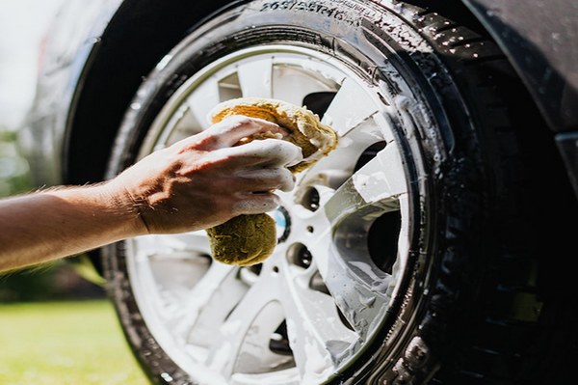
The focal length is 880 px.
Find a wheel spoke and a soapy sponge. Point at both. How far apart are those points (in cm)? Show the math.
Wheel spoke: pixel (313, 326), depth ≈ 110.6 cm
Soapy sponge: pixel (262, 227), depth ≈ 102.3 cm
Offset across the image ≈ 14.2 cm
Depth offset = 110.6 − 102.3 = 8.3 cm
Straight-line distance = √(offset across the image² + depth offset²) = √(14.2² + 8.3²) = 16.4 cm
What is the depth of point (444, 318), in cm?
89.4
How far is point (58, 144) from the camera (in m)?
1.480
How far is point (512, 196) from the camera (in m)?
0.876
